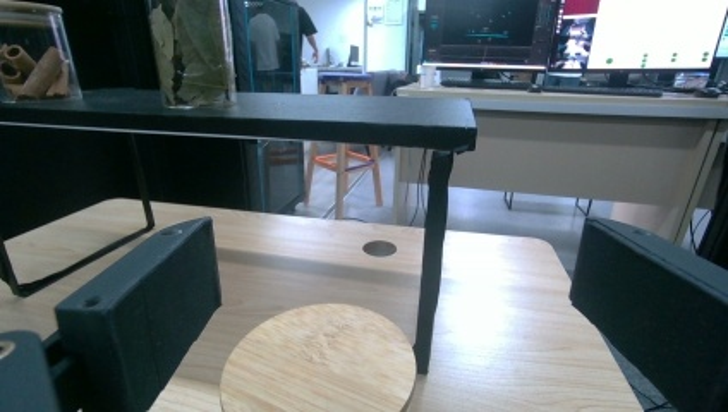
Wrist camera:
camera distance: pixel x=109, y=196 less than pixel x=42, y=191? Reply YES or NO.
NO.
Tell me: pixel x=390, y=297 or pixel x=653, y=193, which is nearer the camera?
Closer: pixel x=390, y=297
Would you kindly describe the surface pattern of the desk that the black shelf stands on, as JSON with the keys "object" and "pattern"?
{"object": "desk", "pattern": "light wood grain"}
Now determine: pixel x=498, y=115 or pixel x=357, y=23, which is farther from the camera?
Pixel x=357, y=23 lies farther out.
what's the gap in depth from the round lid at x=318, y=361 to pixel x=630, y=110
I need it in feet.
4.0 ft farther.
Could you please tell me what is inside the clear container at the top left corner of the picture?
Brown rolled sticks, like cinnamon
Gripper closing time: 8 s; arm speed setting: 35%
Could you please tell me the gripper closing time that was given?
8 s
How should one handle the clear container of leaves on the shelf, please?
Grip it gently and keep it upright
